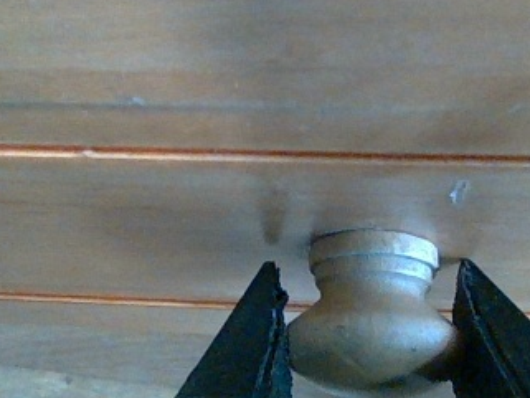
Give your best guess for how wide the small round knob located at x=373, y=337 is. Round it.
about 2 cm
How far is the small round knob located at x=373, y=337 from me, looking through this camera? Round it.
about 8 cm
